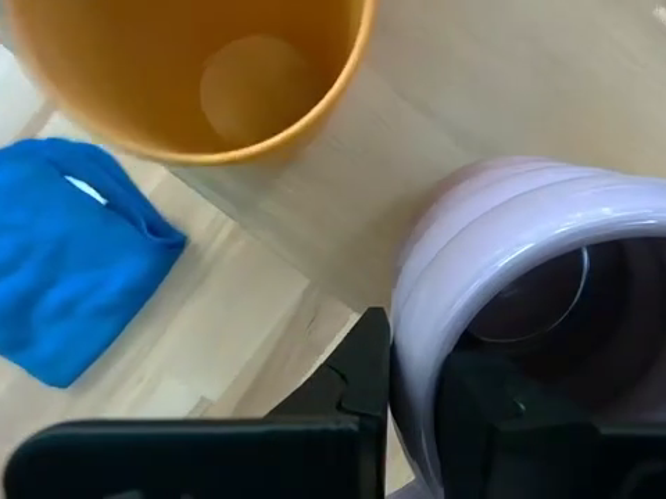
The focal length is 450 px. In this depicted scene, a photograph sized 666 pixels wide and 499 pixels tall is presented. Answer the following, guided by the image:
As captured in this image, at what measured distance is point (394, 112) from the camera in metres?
0.205

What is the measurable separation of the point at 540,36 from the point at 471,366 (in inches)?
7.52

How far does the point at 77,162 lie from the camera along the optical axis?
1.112ft

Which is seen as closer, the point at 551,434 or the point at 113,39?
the point at 551,434

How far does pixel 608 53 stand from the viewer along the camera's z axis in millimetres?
204

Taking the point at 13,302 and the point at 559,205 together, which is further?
the point at 13,302

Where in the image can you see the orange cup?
(190,69)

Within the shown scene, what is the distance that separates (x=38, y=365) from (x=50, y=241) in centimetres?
9.3

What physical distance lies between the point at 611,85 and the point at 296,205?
162 mm

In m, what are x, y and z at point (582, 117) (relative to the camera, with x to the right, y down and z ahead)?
(0.120, -0.064, 0.206)

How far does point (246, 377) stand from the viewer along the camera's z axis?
35.8 cm

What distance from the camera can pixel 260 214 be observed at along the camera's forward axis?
20.9 cm

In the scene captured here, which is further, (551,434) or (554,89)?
(554,89)

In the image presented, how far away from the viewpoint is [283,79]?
204mm

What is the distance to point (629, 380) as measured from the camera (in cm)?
12.3

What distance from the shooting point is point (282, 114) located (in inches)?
8.09

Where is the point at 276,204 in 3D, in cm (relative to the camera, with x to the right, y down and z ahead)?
(-2.5, -2.1, 20.8)

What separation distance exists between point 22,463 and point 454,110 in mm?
203
